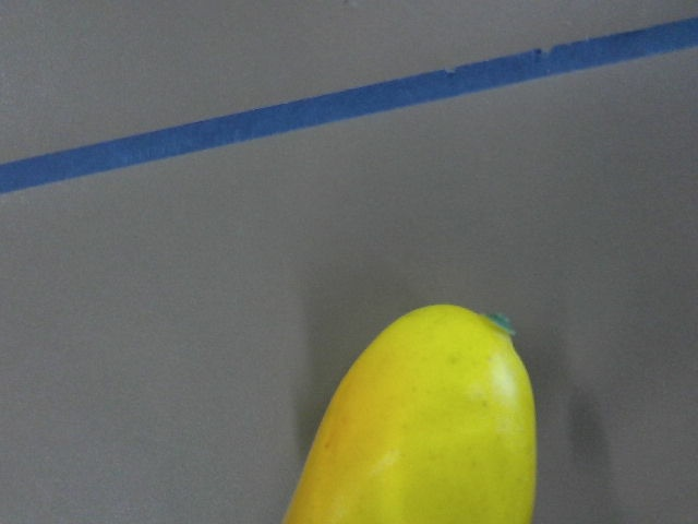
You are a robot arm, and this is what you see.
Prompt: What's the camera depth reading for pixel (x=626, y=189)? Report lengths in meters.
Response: Estimated at 0.171 m.

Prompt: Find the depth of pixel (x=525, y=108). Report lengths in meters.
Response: Looks like 0.171 m.

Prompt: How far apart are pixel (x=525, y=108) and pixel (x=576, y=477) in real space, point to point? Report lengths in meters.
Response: Just about 0.126 m.

